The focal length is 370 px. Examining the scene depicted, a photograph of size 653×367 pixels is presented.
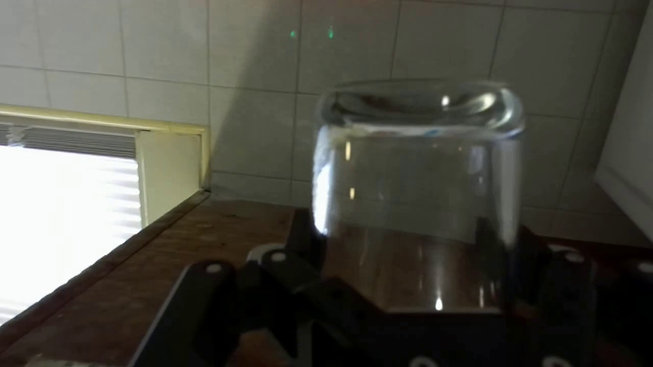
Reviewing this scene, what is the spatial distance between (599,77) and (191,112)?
0.468 m

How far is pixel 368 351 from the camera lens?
7.3 centimetres

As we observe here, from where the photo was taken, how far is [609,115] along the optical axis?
1.364 ft

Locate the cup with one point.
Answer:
(418, 173)

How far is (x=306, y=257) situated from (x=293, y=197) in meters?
0.360

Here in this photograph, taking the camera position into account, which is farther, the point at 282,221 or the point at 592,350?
the point at 282,221

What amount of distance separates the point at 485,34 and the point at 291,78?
22.0 centimetres

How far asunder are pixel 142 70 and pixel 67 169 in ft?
0.680

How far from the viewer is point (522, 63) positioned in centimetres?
41.3

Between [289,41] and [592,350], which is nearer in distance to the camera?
[592,350]

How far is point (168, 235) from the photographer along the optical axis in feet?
1.260

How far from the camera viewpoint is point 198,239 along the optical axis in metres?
0.382

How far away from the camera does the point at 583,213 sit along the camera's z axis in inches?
18.17

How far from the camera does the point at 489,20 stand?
0.402 meters

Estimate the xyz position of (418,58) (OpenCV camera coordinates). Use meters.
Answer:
(0.100, -0.143, 0.421)

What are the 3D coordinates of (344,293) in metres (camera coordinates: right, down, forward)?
(0.004, 0.027, 0.093)

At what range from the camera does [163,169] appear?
20.04 inches
